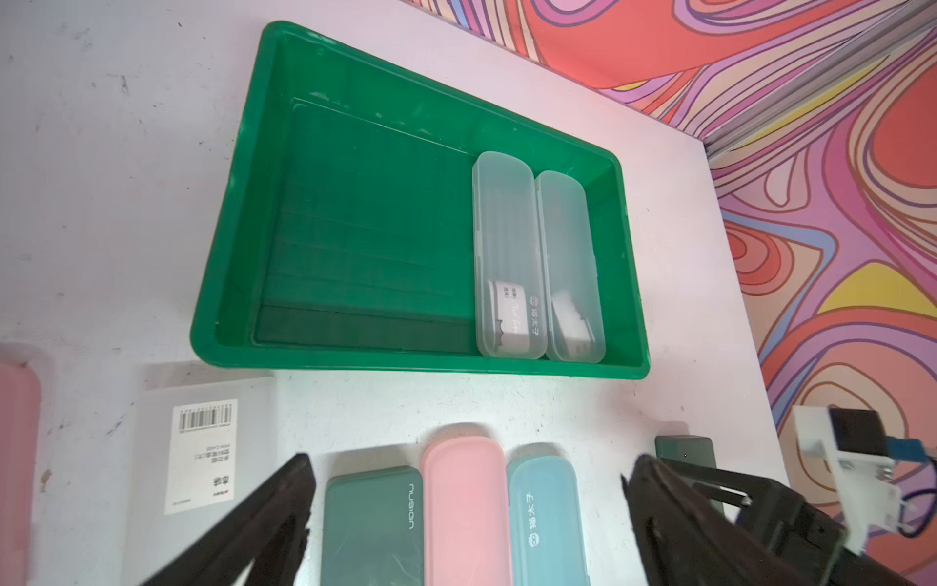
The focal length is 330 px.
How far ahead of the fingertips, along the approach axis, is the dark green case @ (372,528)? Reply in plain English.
The axial distance from the jaws to the dark green case @ (372,528) is 2.7 in.

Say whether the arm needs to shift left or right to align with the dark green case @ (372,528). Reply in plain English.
From the hand's current position, the dark green case @ (372,528) is to the left.

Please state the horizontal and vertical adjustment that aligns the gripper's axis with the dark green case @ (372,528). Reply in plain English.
Aligning the claw with the dark green case @ (372,528) in the end effector's frame takes 2.6 in left and 6.0 in down.

